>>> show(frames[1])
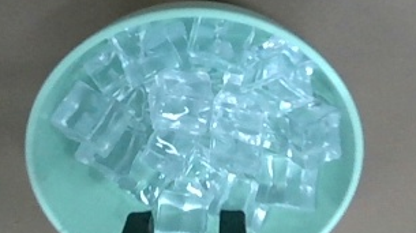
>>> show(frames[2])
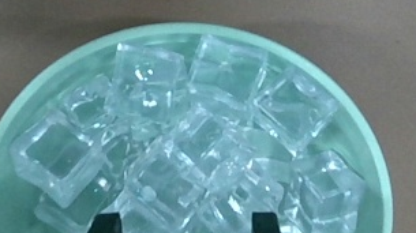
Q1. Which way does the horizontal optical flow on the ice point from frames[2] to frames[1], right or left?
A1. left

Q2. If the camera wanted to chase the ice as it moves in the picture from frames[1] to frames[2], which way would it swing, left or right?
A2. right

